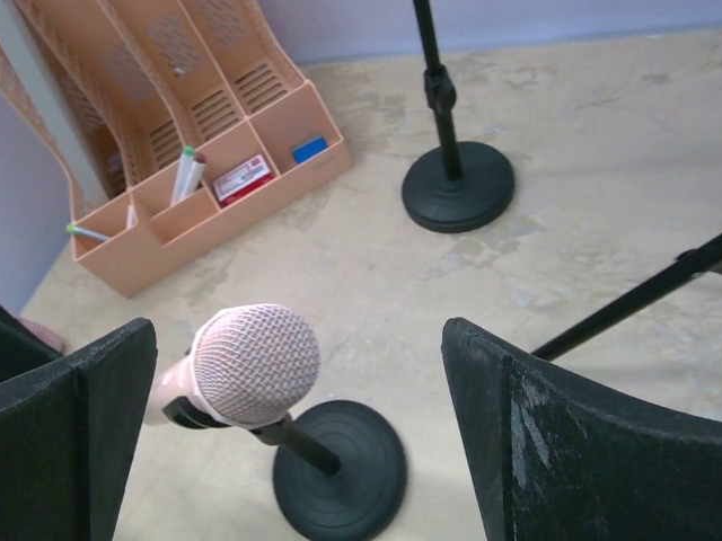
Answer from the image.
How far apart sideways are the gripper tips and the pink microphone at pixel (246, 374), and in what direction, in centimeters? 1.9 cm to the left.
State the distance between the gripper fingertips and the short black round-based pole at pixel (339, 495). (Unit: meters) Close to 0.276 m.
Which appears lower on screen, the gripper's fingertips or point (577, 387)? In the picture, point (577, 387) appears lower than the gripper's fingertips.
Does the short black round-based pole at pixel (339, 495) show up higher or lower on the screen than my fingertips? The short black round-based pole at pixel (339, 495) is lower in the 2D image.
